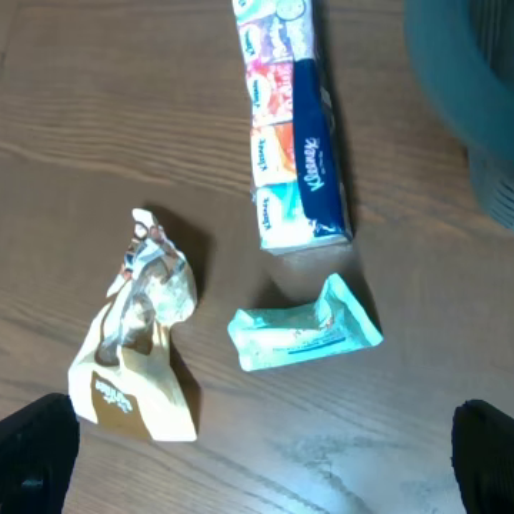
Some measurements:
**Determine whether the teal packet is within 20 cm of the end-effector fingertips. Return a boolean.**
False

